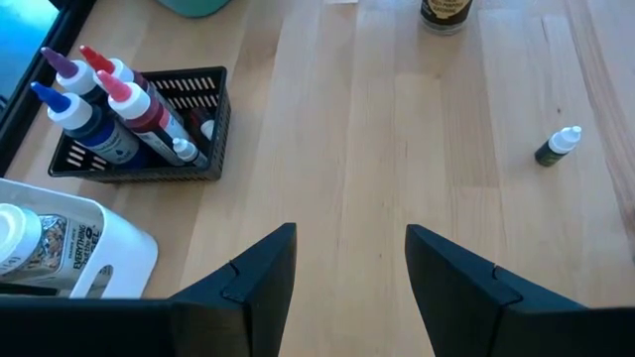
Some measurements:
To place a caption next to the white lid seen at (x=21, y=226) inside the gap between the white lid seen at (x=21, y=226) and the gripper, should it sit to the right or left of the white lid seen at (x=21, y=226)?
right
If the jar seen at (x=47, y=241) gets towed away from the middle of the image, which side goes last, right or left?
right
Cutting the print down the middle and keeping only the right piece, would you still have most of the white lid seen at (x=21, y=226)?
no
